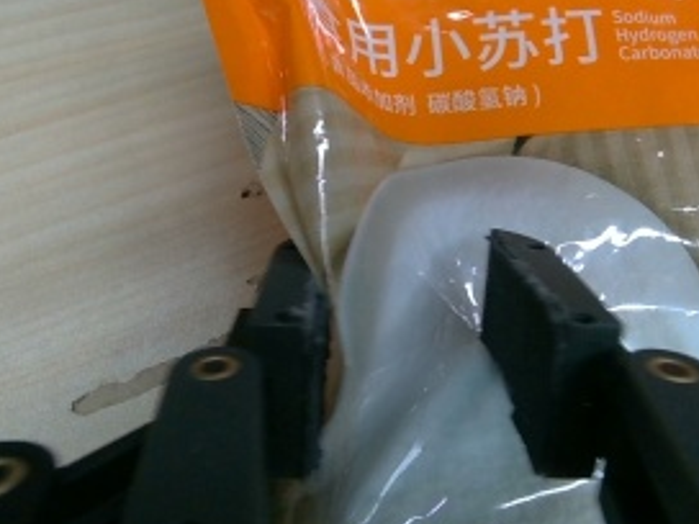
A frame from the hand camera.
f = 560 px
(1) Please report the distance between the lens and the pouch at <535, 68>. Round it.
Solution: 5 in
(2) What is the direct line distance between the point at <530, 137> and the point at <32, 191>? Round it.
Solution: 5 in
(3) Report the depth value at the point at <499, 340>. Round it.
Solution: 3 in
(4) How far away from the viewer does the point at <32, 191> sit? Round it.
Solution: 5 in
(5) How far is the point at <124, 86> from me, looking through this camera? Round it.
Solution: 6 in
(6) i need the depth for the point at <301, 355>
Round it.
Solution: 3 in
